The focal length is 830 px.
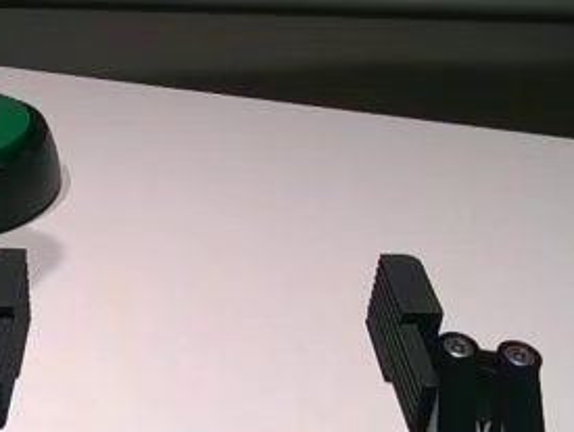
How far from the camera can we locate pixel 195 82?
955 millimetres

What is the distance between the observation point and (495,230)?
0.367 metres

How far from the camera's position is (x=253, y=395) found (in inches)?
10.72

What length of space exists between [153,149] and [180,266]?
0.316 feet

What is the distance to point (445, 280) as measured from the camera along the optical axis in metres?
0.334

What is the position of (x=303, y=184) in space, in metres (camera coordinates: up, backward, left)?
(0.015, -0.385, -0.007)

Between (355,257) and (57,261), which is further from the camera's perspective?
(355,257)

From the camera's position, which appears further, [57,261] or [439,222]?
[439,222]

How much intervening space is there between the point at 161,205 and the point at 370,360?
12.1 centimetres

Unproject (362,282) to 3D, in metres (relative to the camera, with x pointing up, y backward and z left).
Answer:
(-0.025, -0.329, -0.028)

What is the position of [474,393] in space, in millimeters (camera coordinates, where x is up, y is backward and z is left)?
(-29, -145, -30)

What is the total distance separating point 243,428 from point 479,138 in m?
0.234

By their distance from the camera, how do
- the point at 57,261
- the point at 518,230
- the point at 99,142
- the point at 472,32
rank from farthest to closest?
the point at 472,32, the point at 99,142, the point at 518,230, the point at 57,261

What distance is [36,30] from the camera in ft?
3.003

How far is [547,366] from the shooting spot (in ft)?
0.985

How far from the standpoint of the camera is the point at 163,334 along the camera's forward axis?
0.291 meters

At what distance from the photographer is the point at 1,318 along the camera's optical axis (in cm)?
15.0

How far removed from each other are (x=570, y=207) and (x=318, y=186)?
110 mm

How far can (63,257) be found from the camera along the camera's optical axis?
32.3 cm

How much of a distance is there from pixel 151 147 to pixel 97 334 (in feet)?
0.461

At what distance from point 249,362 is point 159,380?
32 millimetres

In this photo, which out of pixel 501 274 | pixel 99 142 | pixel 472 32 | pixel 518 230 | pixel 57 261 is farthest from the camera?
pixel 472 32

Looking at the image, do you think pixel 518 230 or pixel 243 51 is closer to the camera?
pixel 518 230
